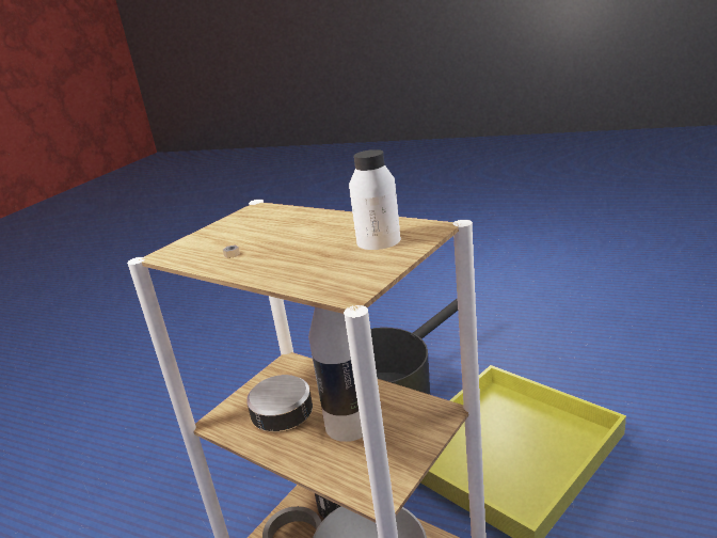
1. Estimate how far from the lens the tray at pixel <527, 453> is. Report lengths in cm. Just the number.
100.9
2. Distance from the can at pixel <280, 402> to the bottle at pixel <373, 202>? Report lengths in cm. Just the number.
31.1
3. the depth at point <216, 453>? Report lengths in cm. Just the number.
109.5
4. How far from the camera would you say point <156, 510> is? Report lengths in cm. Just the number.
97.8
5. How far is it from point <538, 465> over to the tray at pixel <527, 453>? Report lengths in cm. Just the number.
3.2
